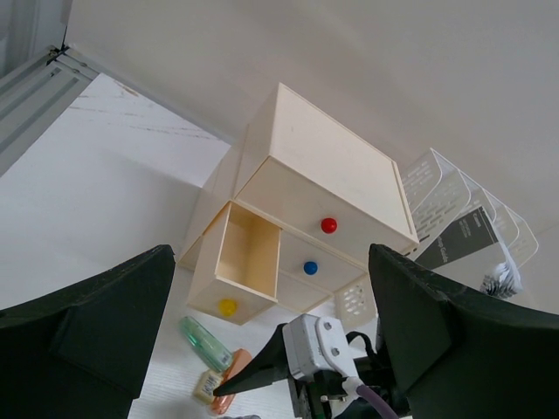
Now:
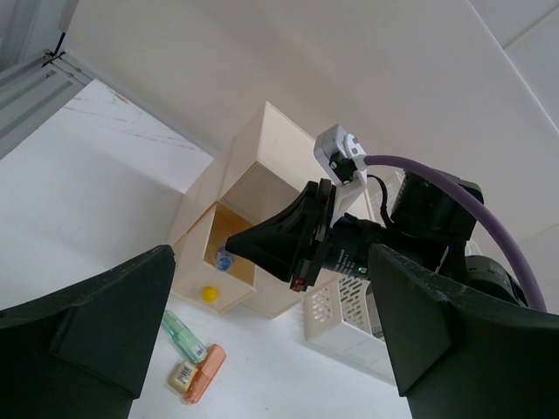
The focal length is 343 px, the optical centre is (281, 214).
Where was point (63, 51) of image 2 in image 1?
[67, 47]
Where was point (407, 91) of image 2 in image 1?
[441, 55]
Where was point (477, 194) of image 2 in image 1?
moved
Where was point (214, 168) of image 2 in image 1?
[228, 161]
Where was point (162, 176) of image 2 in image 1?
[177, 171]
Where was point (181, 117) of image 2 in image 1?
[194, 105]
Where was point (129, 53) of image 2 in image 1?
[134, 42]
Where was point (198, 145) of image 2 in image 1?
[214, 133]
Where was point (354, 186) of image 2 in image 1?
moved
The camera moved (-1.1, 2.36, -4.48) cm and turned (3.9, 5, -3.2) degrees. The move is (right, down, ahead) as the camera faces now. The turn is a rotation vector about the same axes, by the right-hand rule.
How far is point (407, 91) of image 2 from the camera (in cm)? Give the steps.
Match in image 1: (441, 55)
Lens distortion: small
Without the rotation = (441, 55) rotated by (-3.9, -5, 3.2) degrees = (410, 95)
Parallax in y = 95 - 91 = 4 px, too small to triangulate
Depth by eye ~ 68.9 cm
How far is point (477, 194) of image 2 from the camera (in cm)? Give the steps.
Match in image 1: it moved, so can't triangulate
Depth by eye ~ 27.8 cm
